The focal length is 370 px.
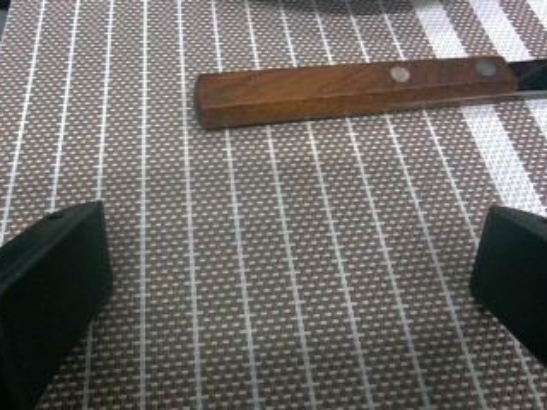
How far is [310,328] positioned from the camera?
0.297 feet

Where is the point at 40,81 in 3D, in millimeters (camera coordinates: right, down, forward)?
(-79, -42, 120)

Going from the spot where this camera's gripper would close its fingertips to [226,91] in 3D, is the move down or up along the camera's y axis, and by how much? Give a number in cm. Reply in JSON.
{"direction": "up", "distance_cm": 4.0}

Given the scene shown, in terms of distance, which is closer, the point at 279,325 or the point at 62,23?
the point at 279,325

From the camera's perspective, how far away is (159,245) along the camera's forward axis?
3.83 inches

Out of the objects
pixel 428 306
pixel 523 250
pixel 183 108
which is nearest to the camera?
pixel 523 250

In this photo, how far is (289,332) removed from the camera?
90 mm

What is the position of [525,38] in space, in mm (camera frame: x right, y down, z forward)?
(92, -61, 139)

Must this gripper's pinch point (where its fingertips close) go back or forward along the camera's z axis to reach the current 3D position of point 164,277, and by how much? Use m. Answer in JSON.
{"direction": "back", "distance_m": 0.019}

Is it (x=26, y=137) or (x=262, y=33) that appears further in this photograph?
(x=262, y=33)

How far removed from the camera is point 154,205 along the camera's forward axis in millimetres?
102

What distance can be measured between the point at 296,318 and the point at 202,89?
0.231 feet

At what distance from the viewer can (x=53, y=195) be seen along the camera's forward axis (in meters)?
0.10

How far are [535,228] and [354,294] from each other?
0.135ft

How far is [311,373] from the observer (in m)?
0.09

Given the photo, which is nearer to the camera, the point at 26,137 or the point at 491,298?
the point at 491,298

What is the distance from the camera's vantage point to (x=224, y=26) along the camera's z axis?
13.4cm

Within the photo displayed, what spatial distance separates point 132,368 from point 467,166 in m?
0.11

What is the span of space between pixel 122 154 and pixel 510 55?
0.450ft

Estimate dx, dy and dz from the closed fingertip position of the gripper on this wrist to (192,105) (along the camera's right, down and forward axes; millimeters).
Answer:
(-31, -39, 5)

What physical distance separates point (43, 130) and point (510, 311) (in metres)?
0.13

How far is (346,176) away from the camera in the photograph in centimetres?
10.9

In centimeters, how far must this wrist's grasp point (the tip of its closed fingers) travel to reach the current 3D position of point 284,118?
3.3

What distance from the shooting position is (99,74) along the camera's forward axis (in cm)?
12.2

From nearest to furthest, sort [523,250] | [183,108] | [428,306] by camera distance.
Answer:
[523,250]
[428,306]
[183,108]

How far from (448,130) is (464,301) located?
5.3 centimetres

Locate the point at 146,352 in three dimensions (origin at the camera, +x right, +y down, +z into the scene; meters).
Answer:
(-0.030, 0.035, 0.086)
